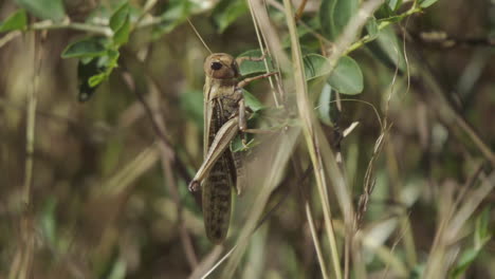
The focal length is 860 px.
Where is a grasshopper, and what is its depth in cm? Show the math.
Location: (220, 140)
Endpoints: (214, 241), (228, 55)
Apparent size = sqrt((228 - 214)^2 + (241 - 55)^2) = 187 px
Physical size: about 6.0 cm
Depth = focal length * physical size / apparent size = 860 * 6.0 / 187 = 27.6 cm
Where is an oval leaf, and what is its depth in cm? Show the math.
Location: (85, 49)
Endpoints: (61, 54), (104, 45)
Apparent size = sqrt((104 - 61)^2 + (54 - 45)^2) = 44 px
Physical size: about 1.4 cm
Depth = focal length * physical size / apparent size = 860 * 1.4 / 44 = 27.4 cm
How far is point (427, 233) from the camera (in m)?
0.343
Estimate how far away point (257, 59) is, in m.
0.251
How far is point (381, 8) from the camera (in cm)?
23.6
